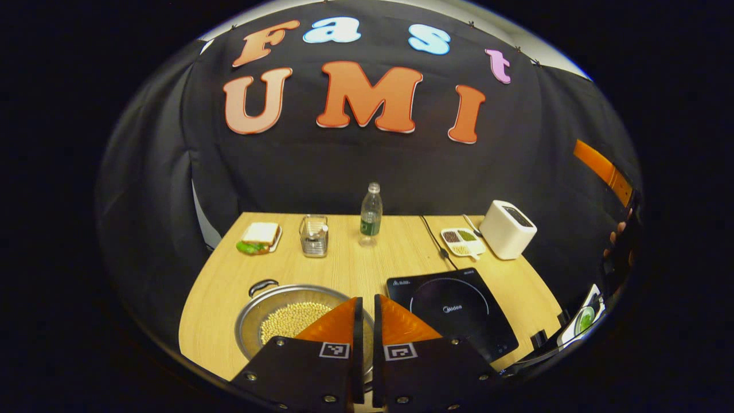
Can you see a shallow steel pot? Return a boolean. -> true
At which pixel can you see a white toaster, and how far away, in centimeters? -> (507,228), 44.0 cm
